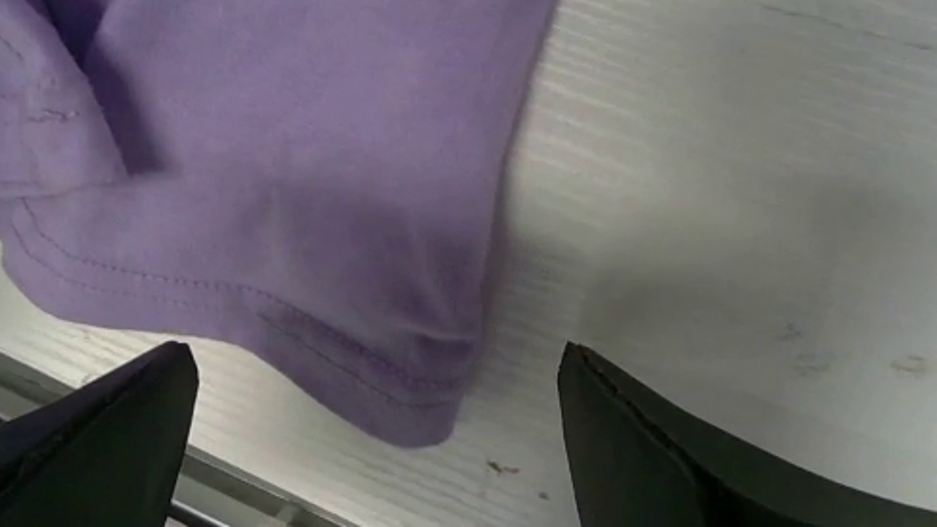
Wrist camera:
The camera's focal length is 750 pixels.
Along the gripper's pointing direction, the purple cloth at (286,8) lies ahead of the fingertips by 2 in.
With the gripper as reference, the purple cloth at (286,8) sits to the left.
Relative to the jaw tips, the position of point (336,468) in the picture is lower.
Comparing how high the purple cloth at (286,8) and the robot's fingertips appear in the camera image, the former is higher.
